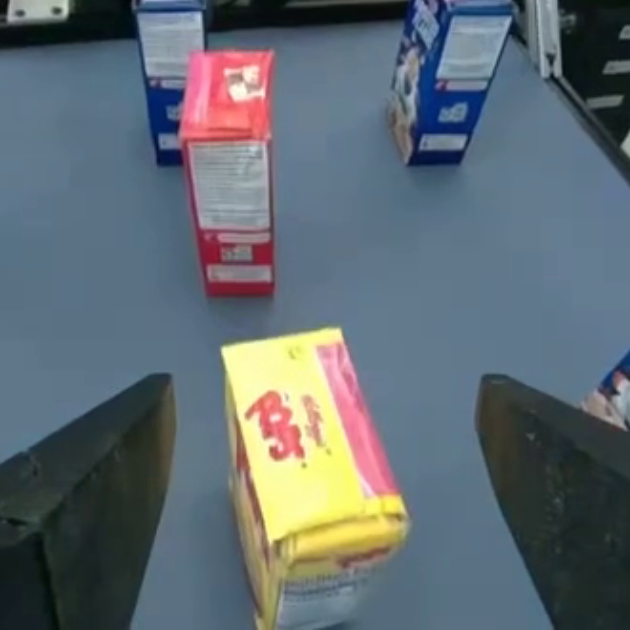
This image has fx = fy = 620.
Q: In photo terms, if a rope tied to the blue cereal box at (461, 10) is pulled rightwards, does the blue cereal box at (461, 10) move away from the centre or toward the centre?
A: Away from the centre
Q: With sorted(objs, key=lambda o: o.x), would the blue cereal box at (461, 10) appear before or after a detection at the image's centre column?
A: After
